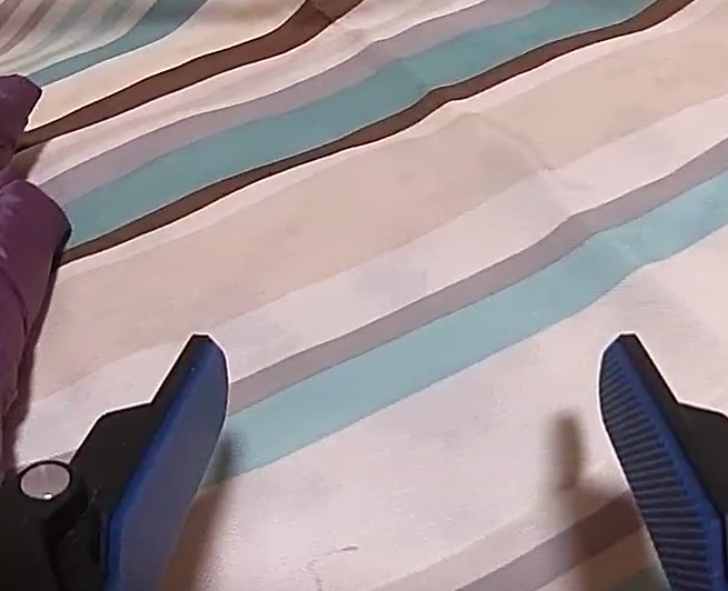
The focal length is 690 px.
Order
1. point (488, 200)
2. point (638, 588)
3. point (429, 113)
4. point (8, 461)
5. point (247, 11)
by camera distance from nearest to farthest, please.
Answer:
point (638, 588), point (8, 461), point (488, 200), point (429, 113), point (247, 11)

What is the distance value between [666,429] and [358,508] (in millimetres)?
71

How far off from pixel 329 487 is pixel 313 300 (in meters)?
0.054

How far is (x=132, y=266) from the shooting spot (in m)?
0.198

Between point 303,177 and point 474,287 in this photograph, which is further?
point 303,177

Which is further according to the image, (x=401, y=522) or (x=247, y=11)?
(x=247, y=11)

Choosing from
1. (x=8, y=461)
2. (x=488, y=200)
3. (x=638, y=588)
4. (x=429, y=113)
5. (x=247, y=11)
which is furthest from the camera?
(x=247, y=11)

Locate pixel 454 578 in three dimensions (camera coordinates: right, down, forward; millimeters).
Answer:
(17, 57, 127)

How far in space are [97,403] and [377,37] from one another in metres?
0.175

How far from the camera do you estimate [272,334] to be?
0.174 metres

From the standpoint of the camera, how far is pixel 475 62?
235mm

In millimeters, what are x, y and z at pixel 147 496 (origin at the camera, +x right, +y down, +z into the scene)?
(-29, 27, 85)

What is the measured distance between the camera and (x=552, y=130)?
0.680 ft

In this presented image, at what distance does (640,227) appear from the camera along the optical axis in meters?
0.176

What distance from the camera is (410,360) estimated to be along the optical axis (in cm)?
16.2

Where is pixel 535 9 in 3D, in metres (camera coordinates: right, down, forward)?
(0.067, -0.112, 0.246)

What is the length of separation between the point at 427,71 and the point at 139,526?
0.198 m

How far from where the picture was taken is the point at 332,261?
0.187 metres

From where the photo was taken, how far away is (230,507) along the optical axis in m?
0.144

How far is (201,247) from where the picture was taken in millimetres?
200

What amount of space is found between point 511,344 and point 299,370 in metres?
0.051

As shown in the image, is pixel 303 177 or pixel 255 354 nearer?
pixel 255 354

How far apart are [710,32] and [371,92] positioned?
0.436 ft
